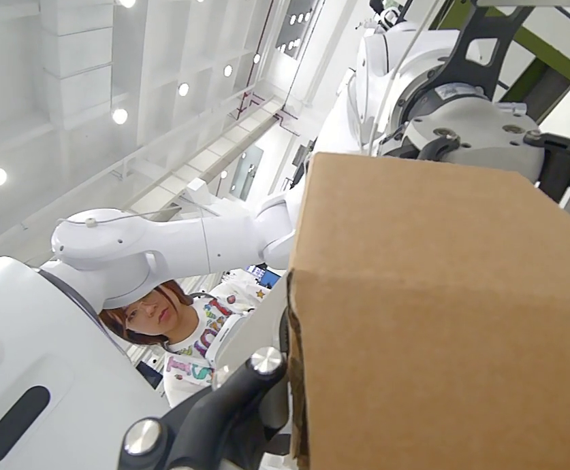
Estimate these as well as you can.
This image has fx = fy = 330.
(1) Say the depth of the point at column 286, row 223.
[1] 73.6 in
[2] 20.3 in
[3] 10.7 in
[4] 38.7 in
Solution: 2
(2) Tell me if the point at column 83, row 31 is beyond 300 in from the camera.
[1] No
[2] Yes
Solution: 1
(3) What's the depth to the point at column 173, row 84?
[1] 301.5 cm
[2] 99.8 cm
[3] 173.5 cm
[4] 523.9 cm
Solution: 4
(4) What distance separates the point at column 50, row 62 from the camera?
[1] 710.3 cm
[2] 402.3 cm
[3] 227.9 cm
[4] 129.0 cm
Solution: 2
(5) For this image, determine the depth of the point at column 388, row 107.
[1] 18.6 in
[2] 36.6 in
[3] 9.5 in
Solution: 3
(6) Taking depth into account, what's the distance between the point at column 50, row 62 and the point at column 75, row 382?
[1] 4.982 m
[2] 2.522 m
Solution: 1
